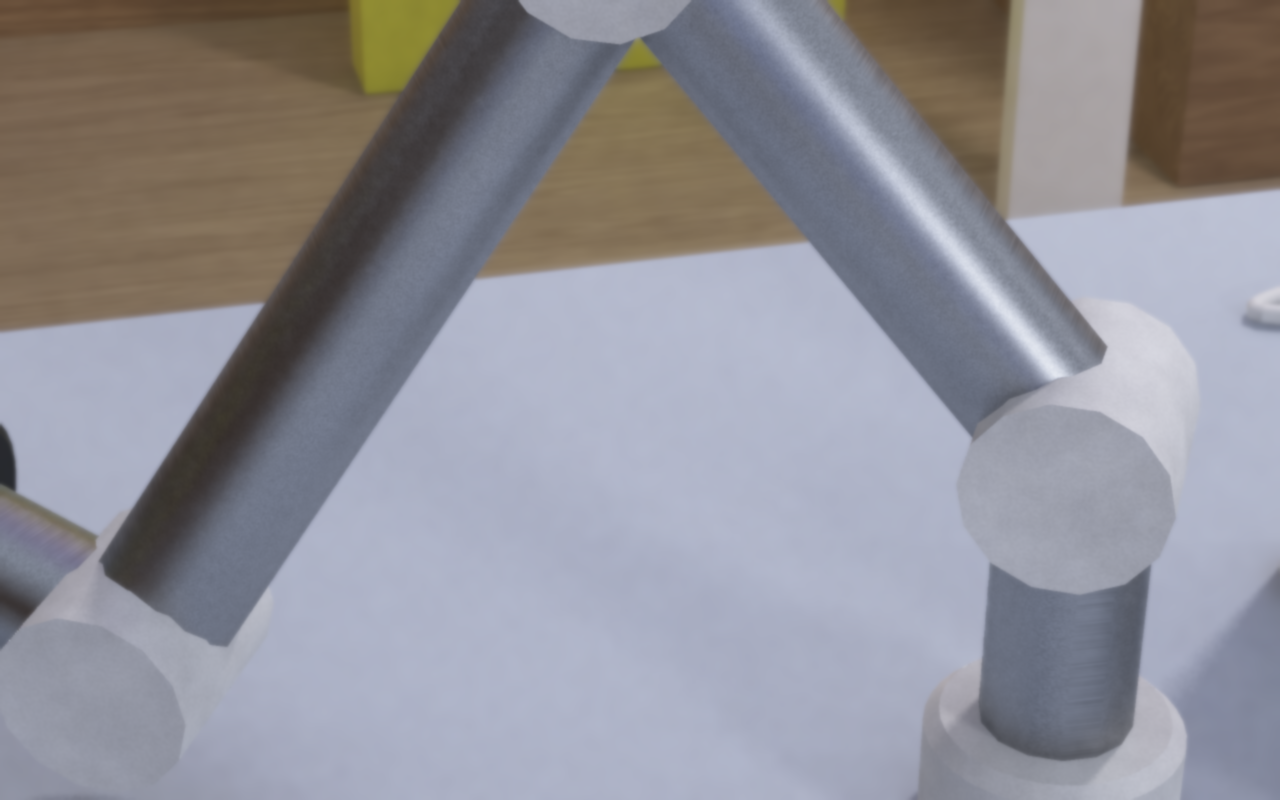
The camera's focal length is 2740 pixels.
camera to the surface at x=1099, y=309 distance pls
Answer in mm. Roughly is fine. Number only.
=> 675
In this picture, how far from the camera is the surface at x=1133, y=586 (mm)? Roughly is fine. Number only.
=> 672
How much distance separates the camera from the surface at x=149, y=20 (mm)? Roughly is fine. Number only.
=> 3186
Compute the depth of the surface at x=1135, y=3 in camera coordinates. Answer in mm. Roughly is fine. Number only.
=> 2634
